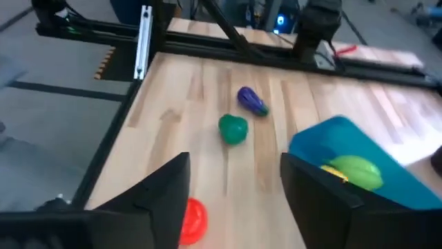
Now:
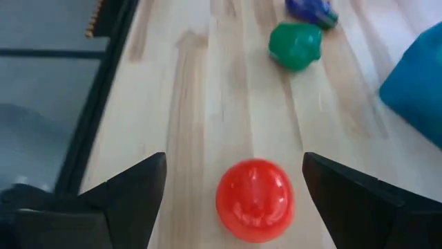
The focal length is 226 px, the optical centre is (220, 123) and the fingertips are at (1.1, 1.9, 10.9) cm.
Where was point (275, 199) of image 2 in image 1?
[194, 221]
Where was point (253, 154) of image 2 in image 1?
[195, 196]
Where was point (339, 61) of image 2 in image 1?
[264, 139]
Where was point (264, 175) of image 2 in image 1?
[192, 208]
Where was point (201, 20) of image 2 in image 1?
[179, 103]
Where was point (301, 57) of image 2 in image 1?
[233, 137]
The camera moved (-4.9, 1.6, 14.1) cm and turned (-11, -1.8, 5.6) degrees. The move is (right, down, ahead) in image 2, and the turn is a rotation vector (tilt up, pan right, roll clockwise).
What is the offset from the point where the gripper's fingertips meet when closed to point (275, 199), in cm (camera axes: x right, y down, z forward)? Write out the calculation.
Match in image 1: (194, 221)
Lens distortion: small
Without the rotation = (194, 221) rotated by (11, 1.8, -5.6) degrees = (210, 174)
Parallax in x = 210 - 275 = -65 px
Pixels from centre = 210 - 220 = -10 px
Depth = (focal length * move right - pixels from centre * move ahead) / parallax = (226 * (-4.9) - (-10) * 14.1) / (-65) = (-1107.4 - (-141)) / (-65) = -966.4 / (-65) = 14.9 cm
Right of the camera = (x - centre x) * depth / focal length = (275 - 220) * 14.9 / 226 = 3.6 cm
Down from the camera = (y - centre y) * depth / focal length = (199 - 123) * 14.9 / 226 = 5.0 cm
Offset = (right, down, depth) - fingertips = (3.6, 5.0, 14.9) - (1.1, 1.9, 10.9) = (2.5, 3.1, 4.0) cm
Would closing now pinch that exact spot? no
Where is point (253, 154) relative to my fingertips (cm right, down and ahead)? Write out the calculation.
Match in image 1: (195, 196)
Lens distortion: small
Without the rotation = (195, 196) rotated by (11, 1.8, -5.6) degrees = (208, 152)
Parallax in x = 208 - 253 = -45 px
Pixels from centre = 208 - 220 = -12 px
Depth = (focal length * move right - pixels from centre * move ahead) / parallax = (226 * (-4.9) - (-12) * 14.1) / (-45) = (-1107.4 - (-169.2)) / (-45) = -938.2 / (-45) = 20.8 cm
Right of the camera = (x - centre x) * depth / focal length = (253 - 220) * 20.8 / 226 = 3.0 cm
Down from the camera = (y - centre y) * depth / focal length = (154 - 123) * 20.8 / 226 = 2.9 cm
Offset = (right, down, depth) - fingertips = (3.0, 2.9, 20.8) - (1.1, 1.9, 10.9) = (1.9, 1.0, 9.9) cm
Would closing now pinch that exact spot? no
